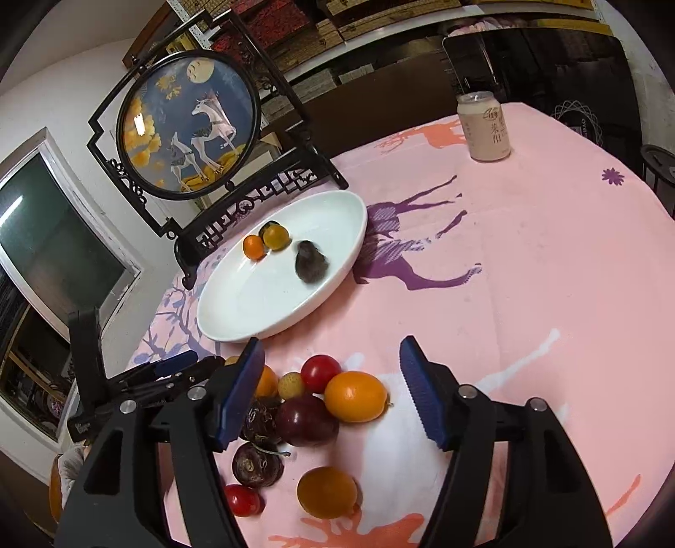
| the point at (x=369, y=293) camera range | 236 mm |
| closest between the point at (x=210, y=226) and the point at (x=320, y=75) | the point at (x=210, y=226) |
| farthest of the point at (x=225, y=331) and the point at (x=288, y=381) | the point at (x=225, y=331) |
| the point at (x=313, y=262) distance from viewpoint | 264 mm |
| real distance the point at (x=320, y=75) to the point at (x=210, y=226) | 892 mm |
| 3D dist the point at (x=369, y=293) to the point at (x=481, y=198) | 162 mm |
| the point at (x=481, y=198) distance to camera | 240 mm |
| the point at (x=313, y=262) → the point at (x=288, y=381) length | 124 mm |
